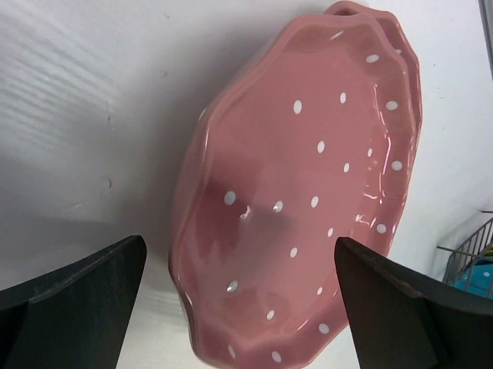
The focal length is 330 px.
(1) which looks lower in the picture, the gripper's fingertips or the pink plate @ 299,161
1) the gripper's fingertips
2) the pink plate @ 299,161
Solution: 1
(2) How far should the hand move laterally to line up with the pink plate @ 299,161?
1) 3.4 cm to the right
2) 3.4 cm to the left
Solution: 1
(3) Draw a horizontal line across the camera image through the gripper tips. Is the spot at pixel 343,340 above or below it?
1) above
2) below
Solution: 2
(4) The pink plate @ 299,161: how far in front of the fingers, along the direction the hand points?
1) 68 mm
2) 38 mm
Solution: 1
